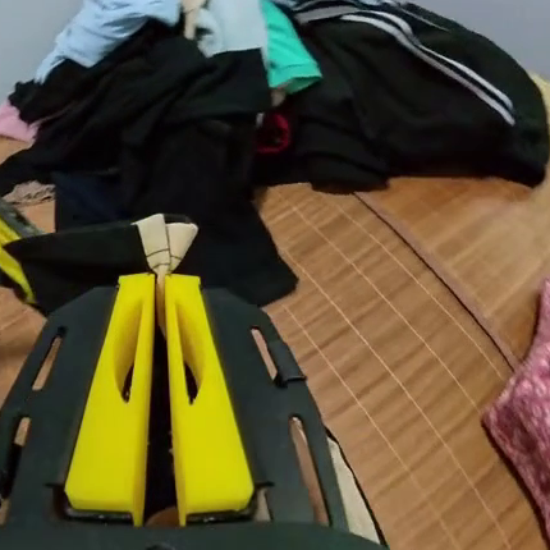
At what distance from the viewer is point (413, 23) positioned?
0.572 metres

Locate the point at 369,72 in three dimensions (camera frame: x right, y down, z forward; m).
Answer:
(0.189, -0.358, 0.598)

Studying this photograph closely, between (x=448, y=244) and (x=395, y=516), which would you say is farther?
(x=448, y=244)

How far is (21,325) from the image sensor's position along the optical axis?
0.522 meters

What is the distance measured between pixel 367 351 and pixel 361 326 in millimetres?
37

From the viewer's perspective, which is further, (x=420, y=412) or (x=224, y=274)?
(x=224, y=274)

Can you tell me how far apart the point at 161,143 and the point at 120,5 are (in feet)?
0.916

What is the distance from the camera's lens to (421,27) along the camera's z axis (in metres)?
0.573

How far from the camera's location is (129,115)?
1.729ft

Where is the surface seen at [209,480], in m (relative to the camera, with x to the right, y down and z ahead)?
(-0.011, 0.039, 0.061)

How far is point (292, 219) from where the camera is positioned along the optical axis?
24.75 inches

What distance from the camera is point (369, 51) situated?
585 mm

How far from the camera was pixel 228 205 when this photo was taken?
1.882 ft

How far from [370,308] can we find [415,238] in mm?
155

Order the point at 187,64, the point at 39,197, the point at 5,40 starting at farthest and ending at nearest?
the point at 5,40
the point at 39,197
the point at 187,64

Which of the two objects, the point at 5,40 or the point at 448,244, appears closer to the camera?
the point at 448,244

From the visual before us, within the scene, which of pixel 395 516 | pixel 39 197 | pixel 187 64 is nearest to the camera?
pixel 395 516

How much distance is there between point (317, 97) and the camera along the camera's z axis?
1.963 feet

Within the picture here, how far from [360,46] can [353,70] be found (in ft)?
0.164

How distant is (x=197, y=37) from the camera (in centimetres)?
55.6

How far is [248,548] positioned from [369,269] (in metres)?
0.546

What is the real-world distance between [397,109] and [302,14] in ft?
0.847

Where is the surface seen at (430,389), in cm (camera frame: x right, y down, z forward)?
(22.0, 14.8, 46.6)
